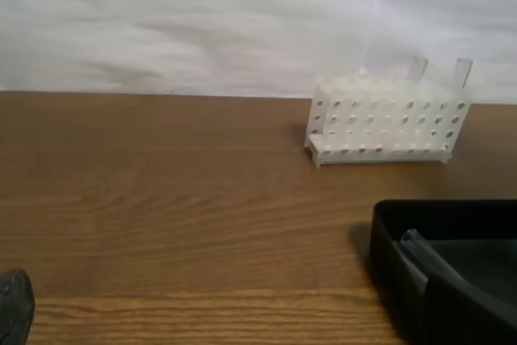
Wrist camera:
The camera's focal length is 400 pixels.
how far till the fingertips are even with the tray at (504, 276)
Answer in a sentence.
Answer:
The along-axis distance from the fingertips to the tray at (504, 276) works out to 7.9 inches.
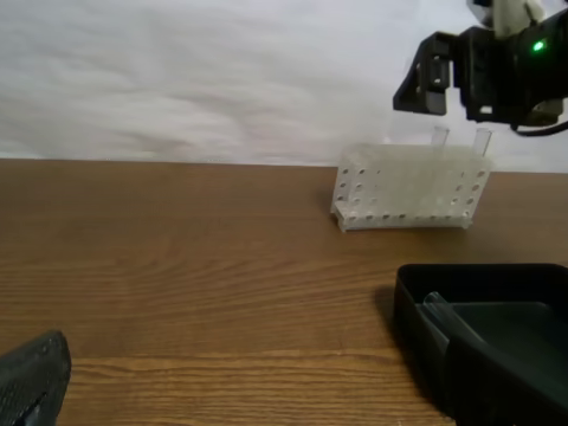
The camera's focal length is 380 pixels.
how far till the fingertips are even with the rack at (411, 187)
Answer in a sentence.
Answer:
The along-axis distance from the fingertips to the rack at (411, 187) works out to 14.4 inches.
